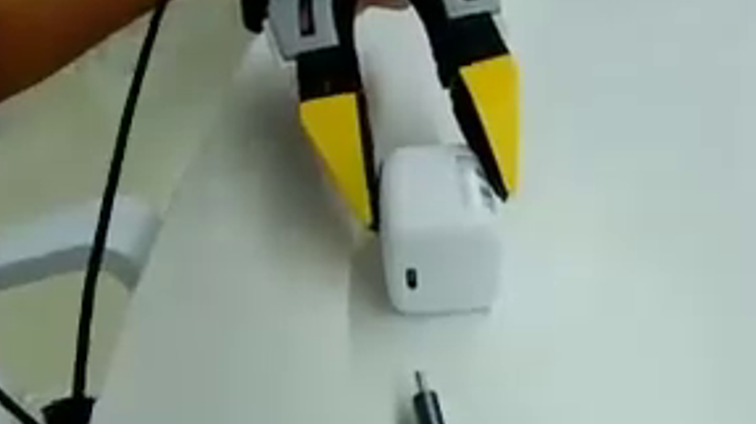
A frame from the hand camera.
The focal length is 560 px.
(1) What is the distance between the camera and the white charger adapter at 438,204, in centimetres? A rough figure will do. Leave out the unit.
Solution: 17
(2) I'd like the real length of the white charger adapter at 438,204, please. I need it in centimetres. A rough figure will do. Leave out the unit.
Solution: 6
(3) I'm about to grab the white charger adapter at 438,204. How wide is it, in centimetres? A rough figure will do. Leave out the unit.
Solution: 3
